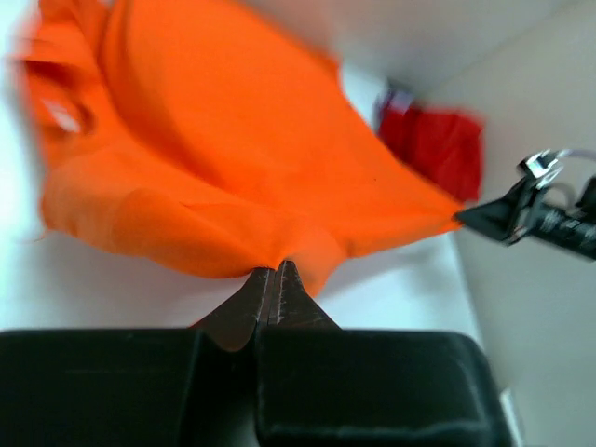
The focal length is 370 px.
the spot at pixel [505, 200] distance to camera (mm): 574
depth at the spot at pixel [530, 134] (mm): 747
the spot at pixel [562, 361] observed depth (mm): 718
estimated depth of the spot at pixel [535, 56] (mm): 735
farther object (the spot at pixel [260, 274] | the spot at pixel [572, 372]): spot at pixel [572, 372]
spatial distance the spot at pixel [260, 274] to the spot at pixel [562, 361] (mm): 848
